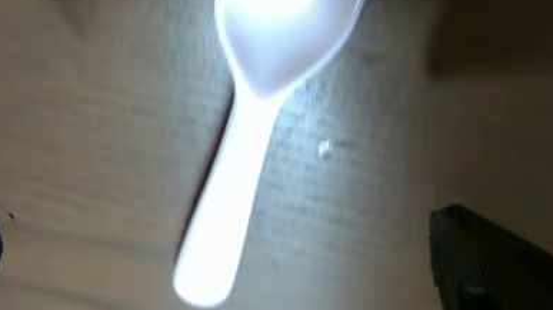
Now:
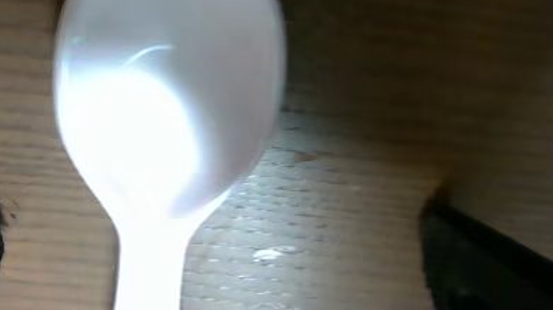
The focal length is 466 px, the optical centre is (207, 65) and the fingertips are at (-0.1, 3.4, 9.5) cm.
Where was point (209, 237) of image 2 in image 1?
[288, 123]
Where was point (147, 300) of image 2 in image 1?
[236, 170]
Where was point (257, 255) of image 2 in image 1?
[322, 147]
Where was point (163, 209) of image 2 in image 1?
[269, 80]
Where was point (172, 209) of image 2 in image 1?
[275, 80]
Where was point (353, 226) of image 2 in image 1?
[400, 129]
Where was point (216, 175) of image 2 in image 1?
[311, 57]
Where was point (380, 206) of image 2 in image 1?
[421, 112]
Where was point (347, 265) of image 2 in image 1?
[390, 165]
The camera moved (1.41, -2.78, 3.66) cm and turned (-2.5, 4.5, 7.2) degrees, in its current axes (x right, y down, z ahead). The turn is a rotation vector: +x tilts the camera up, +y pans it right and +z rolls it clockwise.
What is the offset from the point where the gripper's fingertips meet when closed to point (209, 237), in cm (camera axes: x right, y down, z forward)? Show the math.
In image 1: (288, 123)
Lens distortion: small
With the camera's turn undone = (288, 123) rotated by (2.5, -4.5, -7.2) degrees = (256, 94)
Shift in y = 94 − 237 = -143 px
Pixels from centre = 94 − 65 = 29 px
Depth = (focal length × move down − pixels from centre × move ahead) / shift = (466 × (-2.78) − 29 × 3.66) / (-143) = (-1295.48 − 106.14) / (-143) = -1401.62 / (-143) = 9.8 cm
Right of the camera = (x − centre x) × depth / focal length = (209 − 207) × 9.8 / 466 = 0.0 cm
Down from the camera = (y − centre y) × depth / focal length = (237 − 65) × 9.8 / 466 = 3.6 cm
Offset = (right, down, depth) − fingertips = (0.0, 3.6, 9.8) − (-0.1, 3.4, 9.5) = (0.1, 0.2, 0.3) cm
Between the fingers? yes
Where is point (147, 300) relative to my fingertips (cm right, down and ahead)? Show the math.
In image 1: (236, 170)
Lens distortion: small
With the camera's turn undone = (236, 170) rotated by (2.5, -4.5, -7.2) degrees = (211, 146)
Shift in y = 146 − 300 = -154 px
Pixels from centre = 146 − 65 = 81 px
Depth = (focal length × move down − pixels from centre × move ahead) / shift = (466 × (-2.78) − 81 × 3.66) / (-154) = (-1295.48 − 296.46) / (-154) = -1591.94 / (-154) = 10.3 cm
Right of the camera = (x − centre x) × depth / focal length = (147 − 207) × 10.3 / 466 = -1.3 cm
Down from the camera = (y − centre y) × depth / focal length = (300 − 65) × 10.3 / 466 = 5.2 cm
Offset = (right, down, depth) − fingertips = (-1.3, 5.2, 10.3) − (-0.1, 3.4, 9.5) = (-1.2, 1.8, 0.8) cm
Between the fingers? no
